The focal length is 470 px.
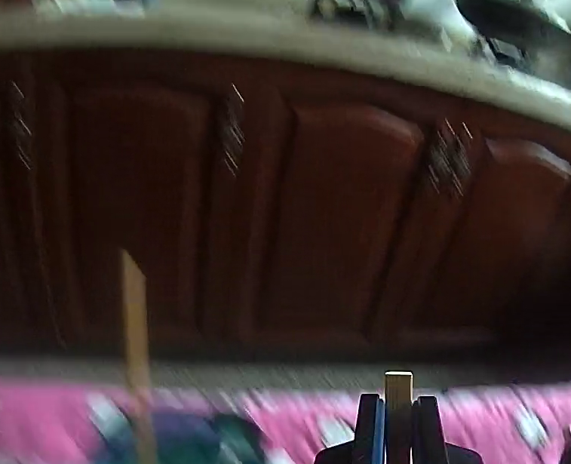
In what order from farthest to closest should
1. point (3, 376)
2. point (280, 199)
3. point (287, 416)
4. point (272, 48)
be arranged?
point (3, 376), point (280, 199), point (272, 48), point (287, 416)

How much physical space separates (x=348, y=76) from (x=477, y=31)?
1.531 feet

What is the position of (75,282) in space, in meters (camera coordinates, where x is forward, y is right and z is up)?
(0.939, -0.464, -0.091)

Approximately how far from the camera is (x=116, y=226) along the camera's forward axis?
884 millimetres

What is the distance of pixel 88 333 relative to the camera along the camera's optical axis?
1.014 meters

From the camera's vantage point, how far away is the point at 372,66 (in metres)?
0.754

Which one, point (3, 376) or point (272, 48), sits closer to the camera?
point (272, 48)

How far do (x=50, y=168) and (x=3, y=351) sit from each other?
56.3cm

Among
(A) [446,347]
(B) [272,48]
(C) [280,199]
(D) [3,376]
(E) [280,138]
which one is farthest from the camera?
(A) [446,347]

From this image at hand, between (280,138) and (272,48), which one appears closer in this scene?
(272,48)

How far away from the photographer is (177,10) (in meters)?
0.709

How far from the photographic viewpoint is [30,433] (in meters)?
0.315

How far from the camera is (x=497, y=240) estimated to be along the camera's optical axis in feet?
3.274

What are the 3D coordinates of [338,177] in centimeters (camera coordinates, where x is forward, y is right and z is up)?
(88.3, 9.8, 10.4)

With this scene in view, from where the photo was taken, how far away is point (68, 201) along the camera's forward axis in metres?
0.841

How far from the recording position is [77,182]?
2.706 ft

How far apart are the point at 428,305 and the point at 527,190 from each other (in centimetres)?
37.1

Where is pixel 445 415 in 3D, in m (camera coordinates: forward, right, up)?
(0.376, 0.140, -0.164)

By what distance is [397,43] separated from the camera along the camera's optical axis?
0.791m

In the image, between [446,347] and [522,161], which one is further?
[446,347]

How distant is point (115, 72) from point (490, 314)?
105.0cm

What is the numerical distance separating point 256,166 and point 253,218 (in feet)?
0.357

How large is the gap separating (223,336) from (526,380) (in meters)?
0.894
